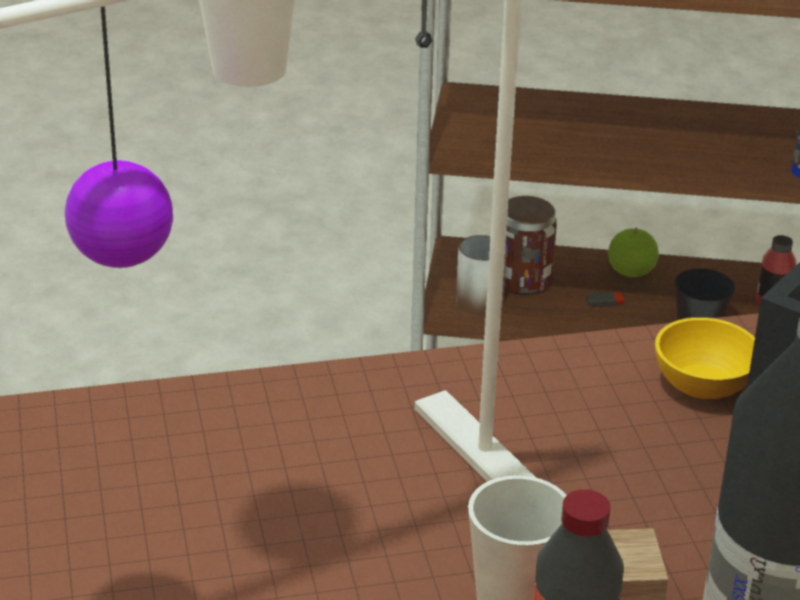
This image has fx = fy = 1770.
How much larger is the depth of point (254, 171) than that of the ball at pixel (119, 214)? -> 2.4 m
How much larger is the depth of the bowl at pixel (705, 356) than that of the bottle at pixel (580, 553)? -> 0.4 m
How much larger is the depth of point (523, 92) than that of point (513, 573)? -> 1.4 m
Is the cup at pixel (513, 520) nearer the camera than point (540, 258), or is it the reverse? -> the cup at pixel (513, 520)
Estimate the camera's range to point (425, 411). -> 1.4 m
From where the camera is, is point (189, 399) the more distant one compared to point (516, 531)? Return a boolean. -> true
Determine the distance from the cup at pixel (513, 520) to point (540, 258). -> 1.4 m
What's the length of the vector from the ball at pixel (119, 214) to the bottle at pixel (580, 553)? -> 0.4 m
